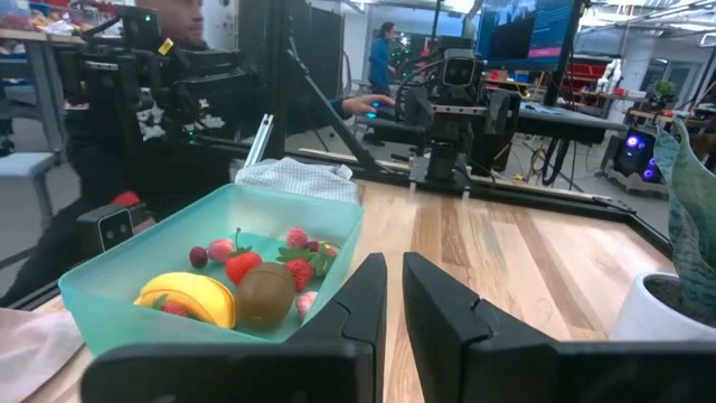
### How broad is the brown round fruit seen at 264,292? A rough figure will do.
5 centimeters

### Which is further into the scene, the brown round fruit seen at 264,292 or the red strawberry seen at 239,263?
the red strawberry

### What's the depth of the container seen at 101,286 in this frame? A rough figure will do.
30 centimeters

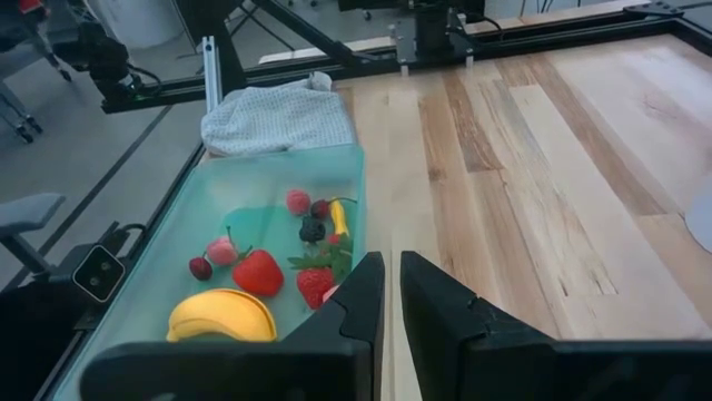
### How broad is the red strawberry seen at 258,276? A rough figure will do.
4 centimeters

### Which is further into the scene, the container seen at 234,191 or the banana seen at 224,311?
the container

### What's the depth of the red strawberry seen at 258,276 in this frame? A rough figure will do.
32 centimeters

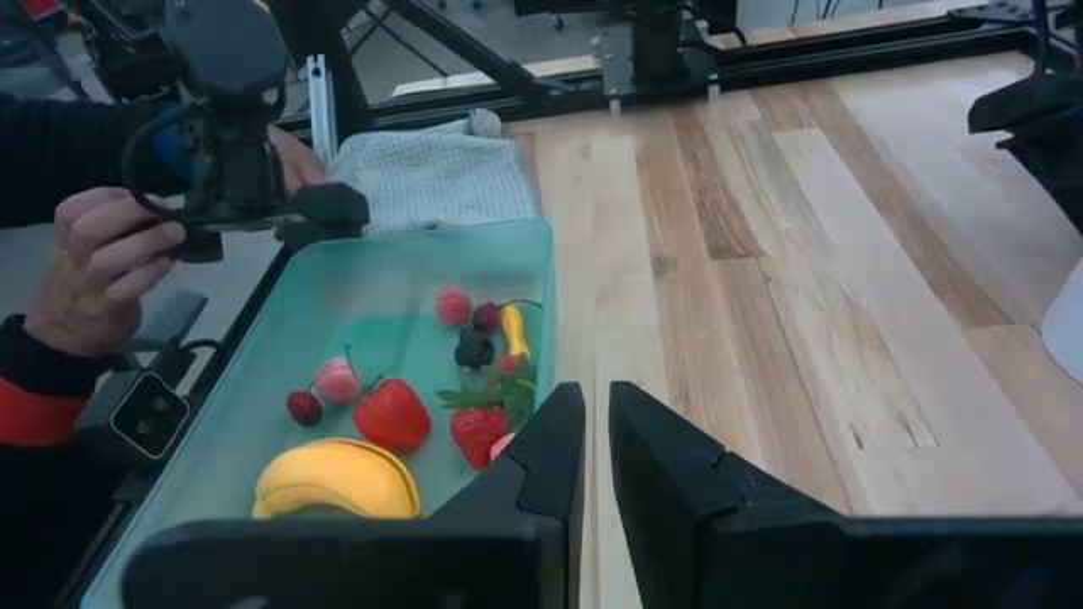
### Which is further into the scene, the banana or the container seen at 356,288?
the container

### What's the depth of the red strawberry seen at 393,422 in this frame? A rough figure will do.
32 centimeters

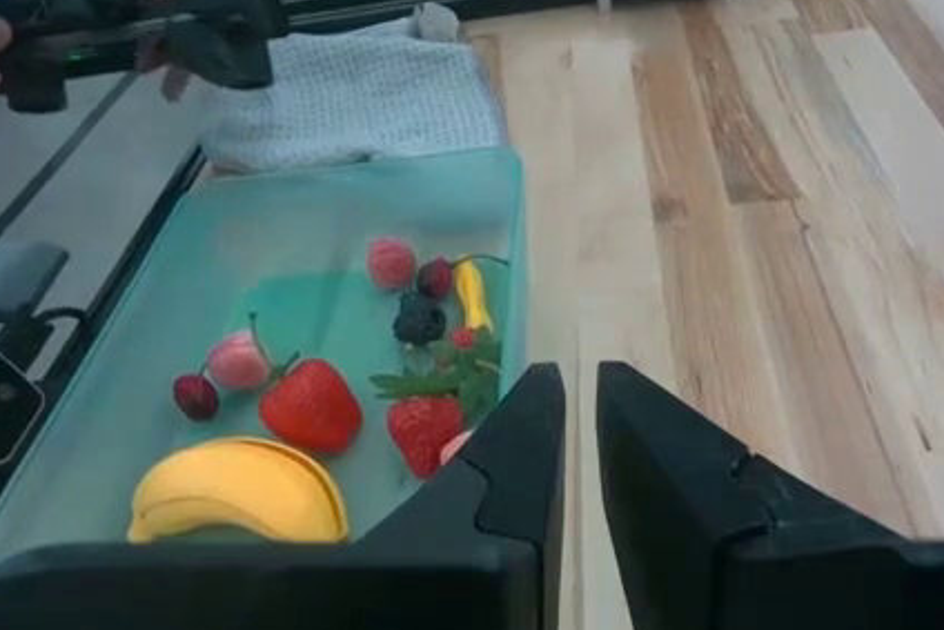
### Which is further into the scene, the container seen at 268,234 or the banana seen at 243,481?
the container

### What's the depth of the red strawberry seen at 312,415 in this frame? A rough figure will do.
32 centimeters

